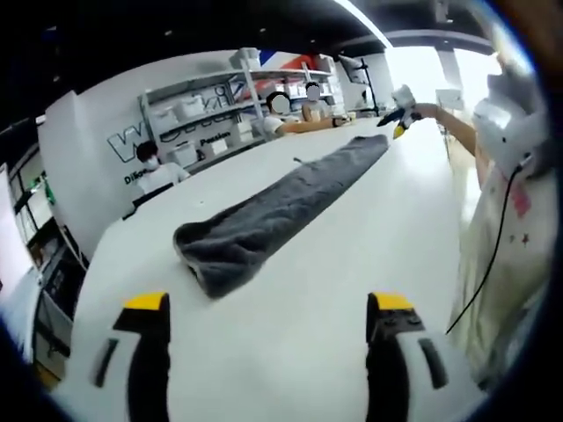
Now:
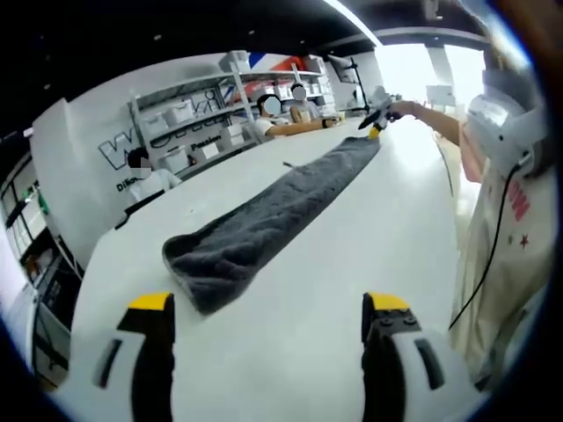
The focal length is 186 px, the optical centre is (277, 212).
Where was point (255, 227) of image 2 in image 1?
[265, 216]
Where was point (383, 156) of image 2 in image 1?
[391, 156]
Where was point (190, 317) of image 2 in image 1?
[198, 302]
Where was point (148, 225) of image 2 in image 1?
[156, 216]
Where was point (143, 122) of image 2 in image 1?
[153, 116]
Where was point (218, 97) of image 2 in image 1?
[228, 93]
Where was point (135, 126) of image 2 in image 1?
[145, 119]
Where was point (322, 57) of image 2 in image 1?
[332, 57]
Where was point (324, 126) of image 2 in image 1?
[334, 125]
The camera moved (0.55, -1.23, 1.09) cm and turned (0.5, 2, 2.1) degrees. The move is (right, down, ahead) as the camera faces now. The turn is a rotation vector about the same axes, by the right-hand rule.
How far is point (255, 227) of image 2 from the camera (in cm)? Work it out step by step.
Match in image 1: (265, 216)
Lens distortion: small
Without the rotation = (265, 216) rotated by (-0.5, -2, -2.1) degrees = (259, 218)
Shift in y = 218 − 227 = -9 px, too small to triangulate
Estimated depth ≈ 28.1 cm
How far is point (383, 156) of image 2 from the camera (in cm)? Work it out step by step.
Match in image 1: (391, 156)
Lens distortion: too large to triangulate
Estimated depth ≈ 46.5 cm
